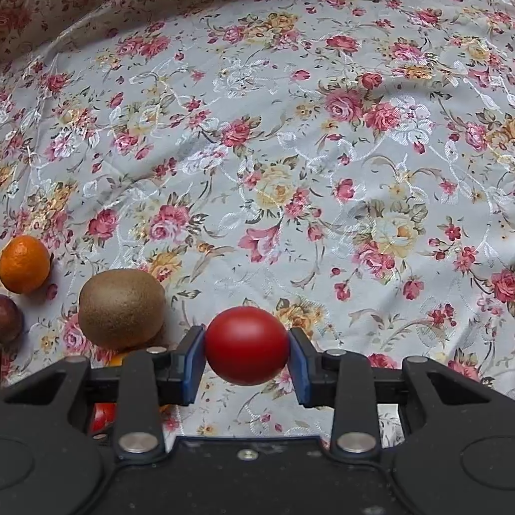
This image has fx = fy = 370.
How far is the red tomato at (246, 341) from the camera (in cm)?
12.6
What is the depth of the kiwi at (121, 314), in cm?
20.6
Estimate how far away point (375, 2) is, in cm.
29.1
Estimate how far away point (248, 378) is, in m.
0.121
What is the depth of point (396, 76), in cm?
24.8
